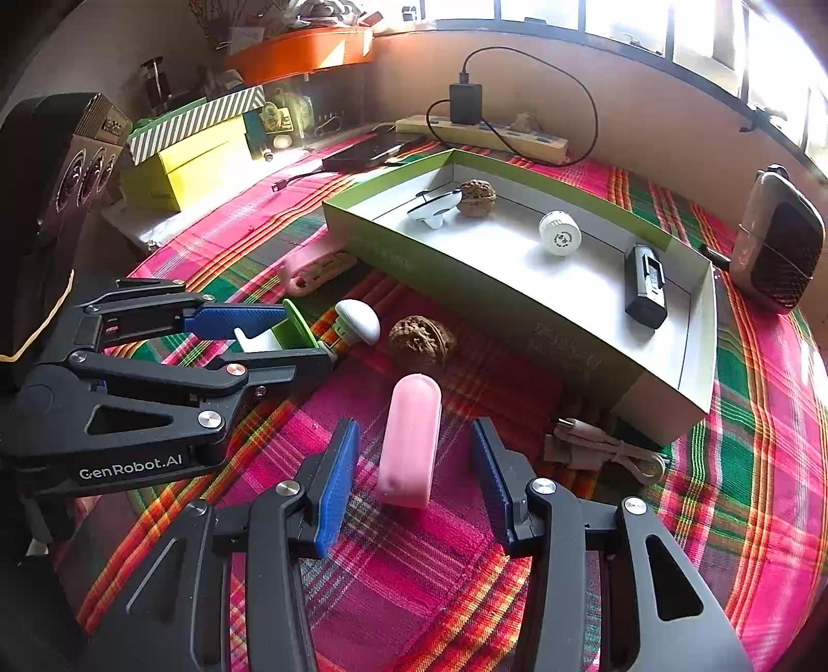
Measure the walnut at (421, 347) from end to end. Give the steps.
True size ≈ 2.7 cm
Edge pixels: (391, 328), (446, 362)
Size in the image = √((446 - 391)² + (362 - 328)²) = 65 px
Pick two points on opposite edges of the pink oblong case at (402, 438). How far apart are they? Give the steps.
True size ≈ 1.8 cm
Edge pixels: (384, 435), (436, 444)
Size in the image = √((436 - 384)² + (444 - 435)²) = 53 px
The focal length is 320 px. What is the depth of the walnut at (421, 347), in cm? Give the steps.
Distance = focal length × true size / size in the image = 320 × 2.7 / 65 = 13.3 cm
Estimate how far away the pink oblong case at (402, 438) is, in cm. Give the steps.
Distance = focal length × true size / size in the image = 320 × 1.8 / 53 = 10.9 cm
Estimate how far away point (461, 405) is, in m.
0.14
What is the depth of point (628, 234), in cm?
18.8
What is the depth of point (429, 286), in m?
0.17
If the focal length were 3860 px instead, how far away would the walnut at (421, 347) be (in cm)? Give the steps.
Distance = focal length × true size / size in the image = 3860 × 2.7 / 65 = 160.3 cm
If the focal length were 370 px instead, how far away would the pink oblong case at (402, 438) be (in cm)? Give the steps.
Distance = focal length × true size / size in the image = 370 × 1.8 / 53 = 12.6 cm
